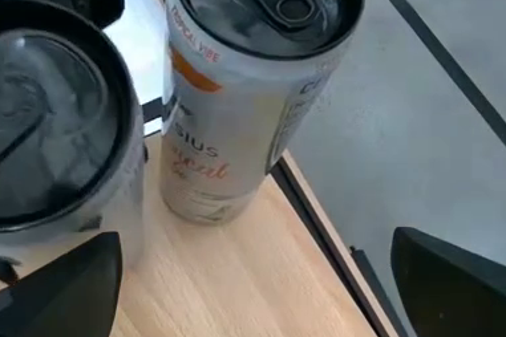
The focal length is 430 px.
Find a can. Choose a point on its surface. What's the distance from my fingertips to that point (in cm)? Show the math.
Where the fingertips would meet: at (255, 255), depth ≈ 10.9 cm
Can: at (264, 0), depth ≈ 12.8 cm
Forward = object depth - fingertip depth = 12.8 - 10.9 = 1.9 cm
Right of the fingertips ≈ 0.5 cm
Down from the fingertips ≈ -7.3 cm
Distance = sqrt(forward^2 + right^2 + down^2) = sqrt(1.9^2 + 0.5^2 + (-7.3)^2) = 7.6 cm
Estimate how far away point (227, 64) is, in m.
0.128
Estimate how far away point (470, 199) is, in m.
1.438
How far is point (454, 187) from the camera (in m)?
1.448
